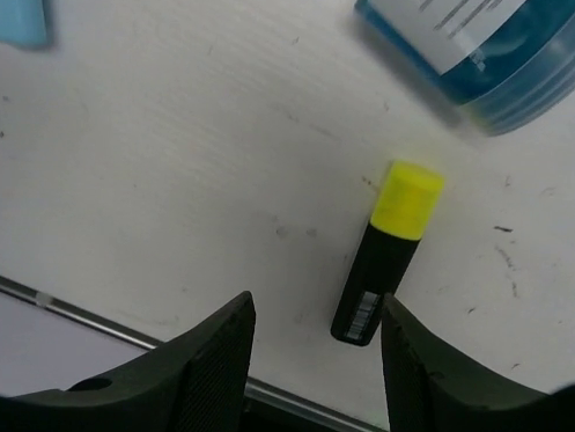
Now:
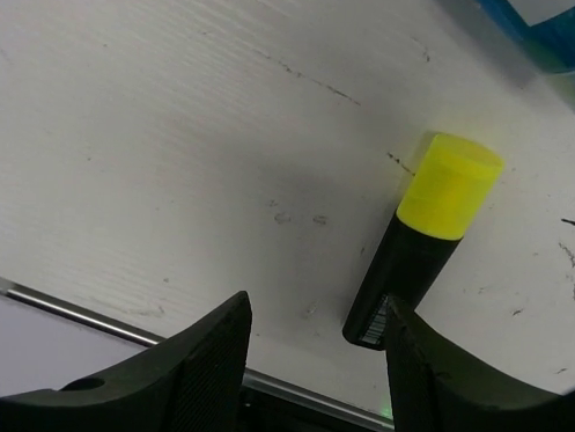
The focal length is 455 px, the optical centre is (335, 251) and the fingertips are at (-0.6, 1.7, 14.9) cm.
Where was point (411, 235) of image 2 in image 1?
[381, 237]
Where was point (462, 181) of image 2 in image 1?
[416, 192]
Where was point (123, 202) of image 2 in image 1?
[156, 221]
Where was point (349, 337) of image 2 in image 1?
[336, 334]
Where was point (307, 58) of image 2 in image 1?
[303, 109]
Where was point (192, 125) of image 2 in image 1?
[216, 157]
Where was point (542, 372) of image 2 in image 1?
[502, 367]
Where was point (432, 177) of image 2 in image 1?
[394, 190]
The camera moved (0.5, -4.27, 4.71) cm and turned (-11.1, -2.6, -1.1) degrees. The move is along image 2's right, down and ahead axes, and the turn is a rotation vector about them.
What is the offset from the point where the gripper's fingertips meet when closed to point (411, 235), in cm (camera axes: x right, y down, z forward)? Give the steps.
In image 1: (381, 237)
Lens distortion: small
Corrected for the turn = (381, 237) rotated by (11.1, 2.6, 1.1) degrees = (405, 148)
Disparity in y = 148 - 235 = -87 px
Pixels from centre = 148 - 251 = -103 px
Depth = (focal length * move down - pixels from centre * move ahead) / disparity = (455 * (-4.27) - (-103) * 4.71) / (-87) = (-1942.85 - (-485.13)) / (-87) = -1457.72 / (-87) = 16.8 cm
Right of the camera = (x - centre x) * depth / focal length = (411 - 335) * 16.8 / 455 = 2.8 cm
Down from the camera = (y - centre y) * depth / focal length = (235 - 251) * 16.8 / 455 = -0.6 cm
Offset = (right, down, depth) - fingertips = (2.8, -0.6, 16.8) - (-0.6, 1.7, 14.9) = (3.4, -2.3, 1.9) cm
Would the fingertips close on that exact spot? no
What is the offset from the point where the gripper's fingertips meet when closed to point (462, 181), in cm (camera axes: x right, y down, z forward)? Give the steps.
In image 1: (416, 192)
Lens distortion: small
Corrected for the turn = (416, 192) rotated by (11.1, 2.6, 1.1) degrees = (444, 100)
Disparity in y = 100 - 181 = -81 px
Pixels from centre = 100 - 251 = -151 px
Depth = (focal length * move down - pixels from centre * move ahead) / disparity = (455 * (-4.27) - (-151) * 4.71) / (-81) = (-1942.85 - (-711.21)) / (-81) = -1231.64 / (-81) = 15.2 cm
Right of the camera = (x - centre x) * depth / focal length = (462 - 335) * 15.2 / 455 = 4.2 cm
Down from the camera = (y - centre y) * depth / focal length = (181 - 251) * 15.2 / 455 = -2.3 cm
Offset = (right, down, depth) - fingertips = (4.2, -2.3, 15.2) - (-0.6, 1.7, 14.9) = (4.8, -4.0, 0.3) cm
Would the fingertips close on that exact spot? no
